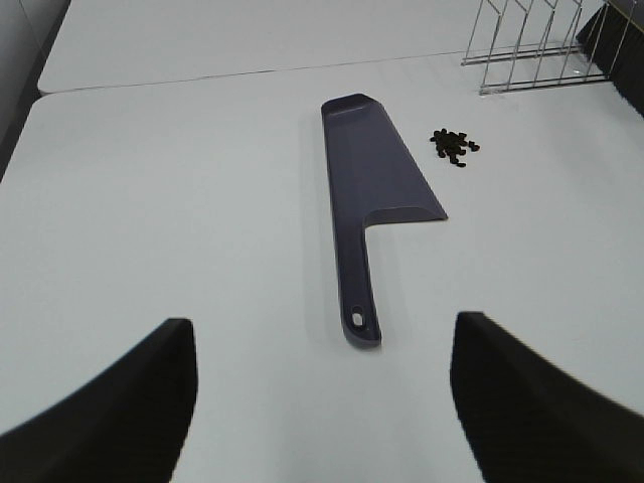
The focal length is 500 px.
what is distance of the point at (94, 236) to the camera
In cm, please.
46 centimetres
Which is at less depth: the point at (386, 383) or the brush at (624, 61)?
the point at (386, 383)
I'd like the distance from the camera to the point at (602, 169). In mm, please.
503 millimetres
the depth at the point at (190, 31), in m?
0.70 metres
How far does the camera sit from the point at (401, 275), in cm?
42 centimetres
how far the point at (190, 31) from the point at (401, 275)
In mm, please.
489 millimetres
